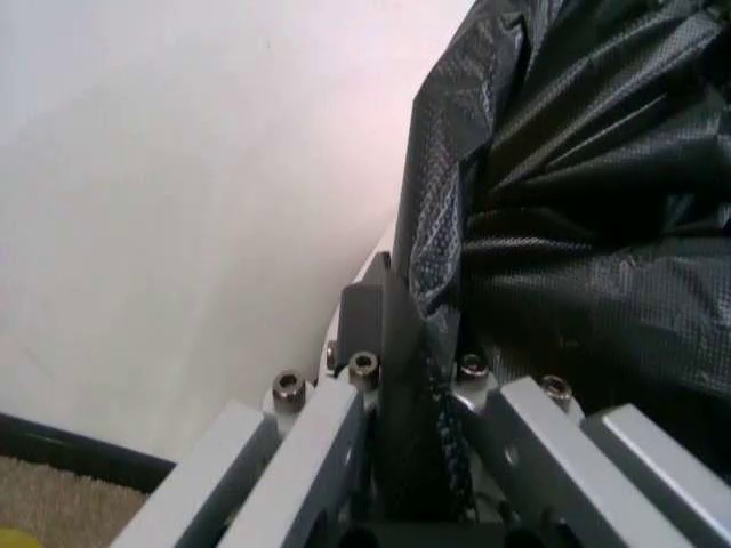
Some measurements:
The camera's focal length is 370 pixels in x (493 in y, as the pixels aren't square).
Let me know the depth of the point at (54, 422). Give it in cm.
40.3 cm

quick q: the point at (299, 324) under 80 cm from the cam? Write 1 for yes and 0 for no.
1

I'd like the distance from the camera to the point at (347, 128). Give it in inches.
11.7 in

